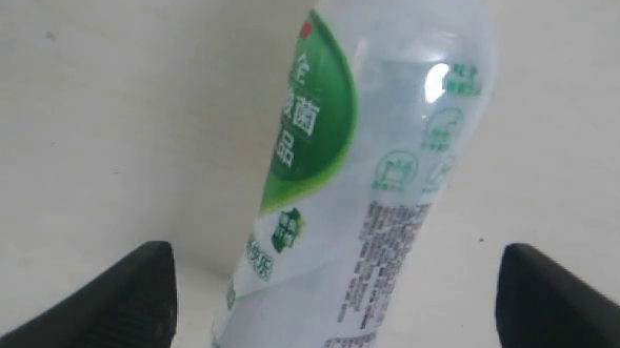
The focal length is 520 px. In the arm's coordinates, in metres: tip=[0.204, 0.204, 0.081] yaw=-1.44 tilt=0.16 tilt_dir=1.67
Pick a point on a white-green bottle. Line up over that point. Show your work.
White-green bottle: pixel (391, 167)
Where the gripper would land: (357, 212)
Error right in the picture ≈ 0.009 m
Error up in the picture ≈ 0.014 m
Picture right, in the arm's axes = (cos(yaw), sin(yaw)) = (cos(-1.44), sin(-1.44)) = (0.130, -0.991)
Picture up, in the arm's axes = (-sin(yaw), cos(yaw)) = (0.991, 0.130)
Move = error right × picture right + error up × picture up = 0.009 × (0.130, -0.991) + 0.014 × (0.991, 0.130) = (0.015, -0.007) m
New position = tip + move = (0.204, 0.204) + (0.015, -0.007) = (0.219, 0.197) m
Length of the move = √(0.015² + (-0.007)²) = 0.017 m
Already lined up (within 0.02 m)? 0.017 < 0.02, so yes
